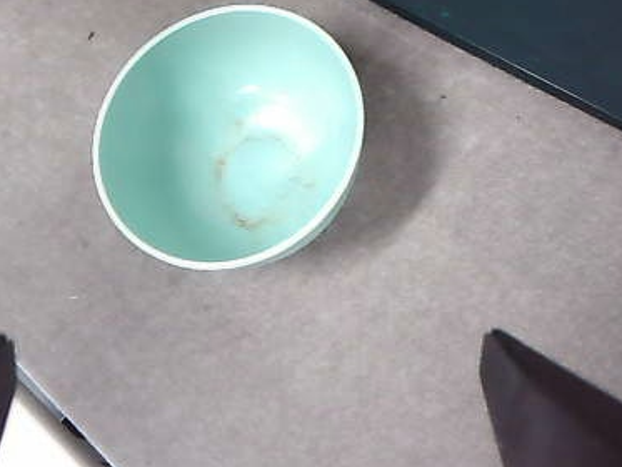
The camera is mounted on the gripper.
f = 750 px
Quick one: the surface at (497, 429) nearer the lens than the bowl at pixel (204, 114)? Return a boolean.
true
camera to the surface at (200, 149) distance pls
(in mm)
It's 363 millimetres away.
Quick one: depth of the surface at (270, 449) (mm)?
The surface at (270, 449) sits about 329 millimetres away.
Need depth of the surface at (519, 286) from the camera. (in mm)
325 millimetres from the camera.
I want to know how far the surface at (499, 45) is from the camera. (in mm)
Depth: 348 millimetres.
